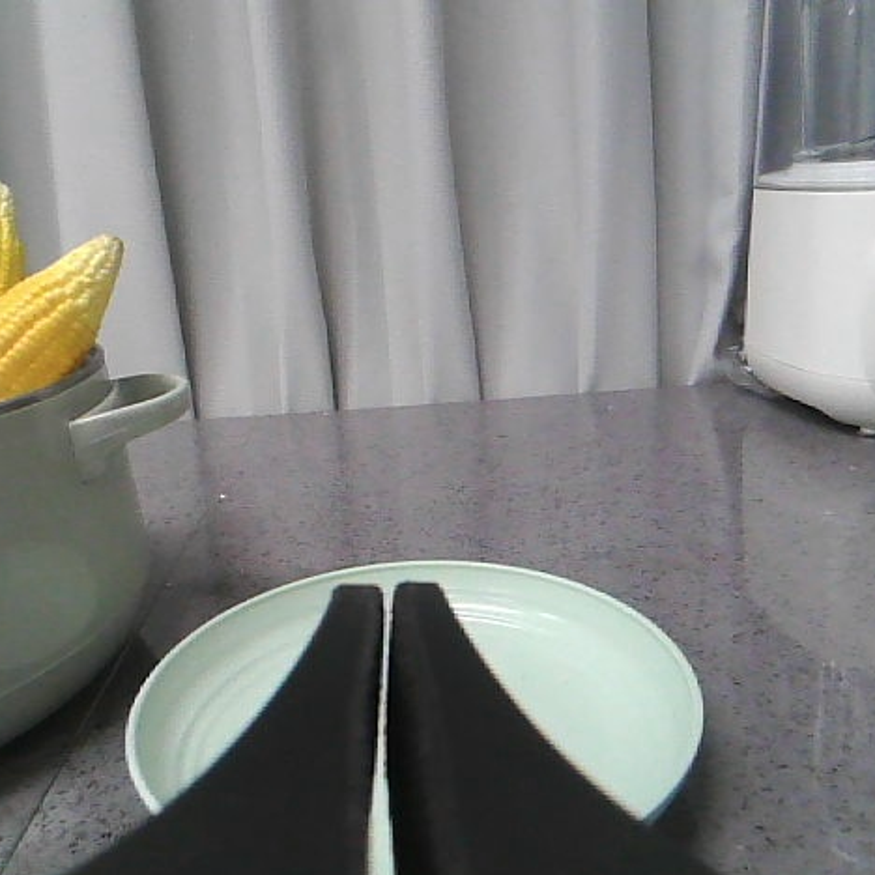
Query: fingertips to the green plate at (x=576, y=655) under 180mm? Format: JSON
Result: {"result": false}
